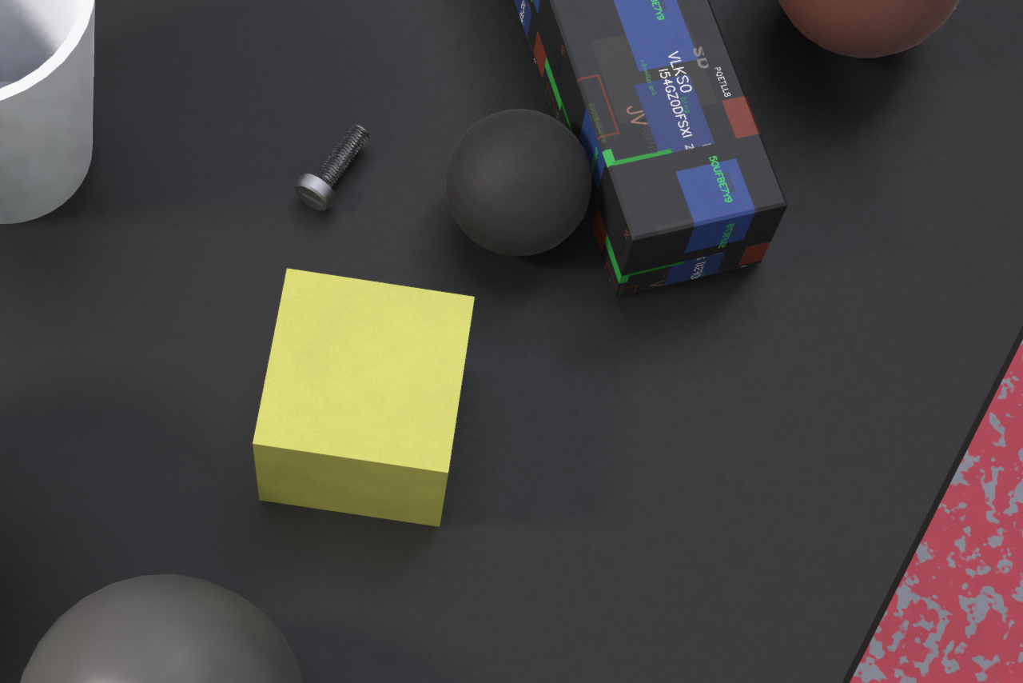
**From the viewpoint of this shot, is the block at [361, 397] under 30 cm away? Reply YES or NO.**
NO

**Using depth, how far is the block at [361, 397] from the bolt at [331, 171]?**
8.8 cm

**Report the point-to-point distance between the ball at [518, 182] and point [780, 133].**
9.7 cm

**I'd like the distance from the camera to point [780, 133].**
55.1 cm

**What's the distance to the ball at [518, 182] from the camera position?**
49.5 cm

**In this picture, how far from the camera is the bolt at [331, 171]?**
52.4 cm

